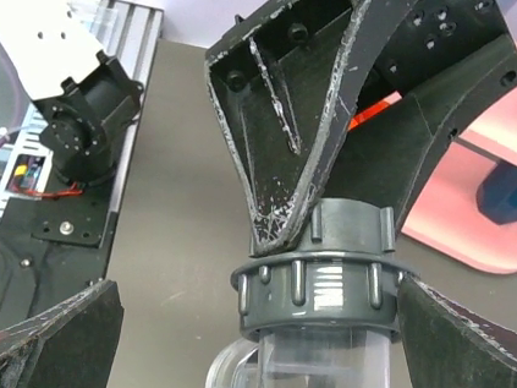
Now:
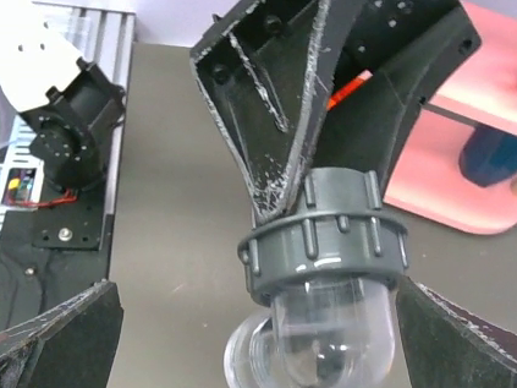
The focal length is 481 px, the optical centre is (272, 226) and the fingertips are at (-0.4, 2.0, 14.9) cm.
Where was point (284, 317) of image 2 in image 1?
[270, 360]
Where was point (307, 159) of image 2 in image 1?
[318, 188]
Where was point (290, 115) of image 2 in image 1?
[304, 137]
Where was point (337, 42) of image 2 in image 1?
[366, 61]
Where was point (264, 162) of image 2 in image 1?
[271, 184]
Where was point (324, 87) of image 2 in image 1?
[346, 110]
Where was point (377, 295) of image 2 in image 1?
[377, 350]
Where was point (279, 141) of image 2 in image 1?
[289, 163]
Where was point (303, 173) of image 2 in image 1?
[312, 202]
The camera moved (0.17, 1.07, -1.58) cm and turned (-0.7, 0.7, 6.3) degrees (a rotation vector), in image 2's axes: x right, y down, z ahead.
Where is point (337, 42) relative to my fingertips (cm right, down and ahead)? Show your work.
In image 1: (366, 61)
Lens distortion: small
Corrected for the turn = (366, 61) rotated by (0.7, -0.7, -6.3) degrees = (341, 46)
Parallax in x = 341 - 337 = 4 px, too small to triangulate
Depth by eye ~ 17.7 cm
Right of the camera = (x - centre x) * depth / focal length = (337 - 272) * 17.7 / 481 = 2.4 cm
Down from the camera = (y - centre y) * depth / focal length = (42 - 226) * 17.7 / 481 = -6.8 cm
From the fingertips = (right, down, depth) - fingertips = (2.4, -6.8, 17.7) - (-0.4, 2.0, 14.9) = (2.8, -8.8, 2.8) cm
Would closing now pinch that exact spot? no
